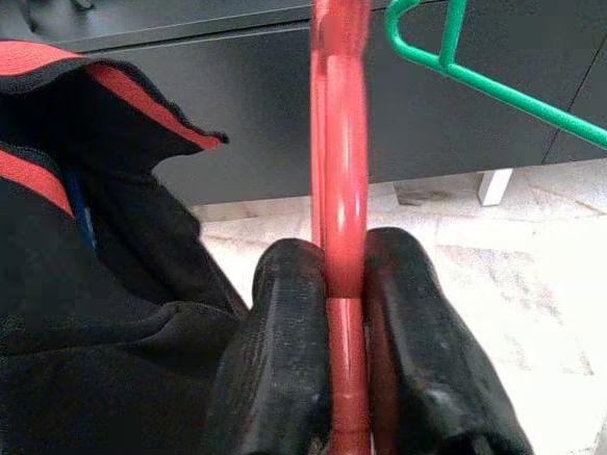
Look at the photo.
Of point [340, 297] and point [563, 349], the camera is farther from point [563, 349].
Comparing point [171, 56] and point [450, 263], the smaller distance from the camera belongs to point [171, 56].
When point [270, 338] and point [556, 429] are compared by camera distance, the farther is point [556, 429].
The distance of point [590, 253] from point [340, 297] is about 932 millimeters.
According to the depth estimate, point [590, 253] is 822 millimeters from the camera.
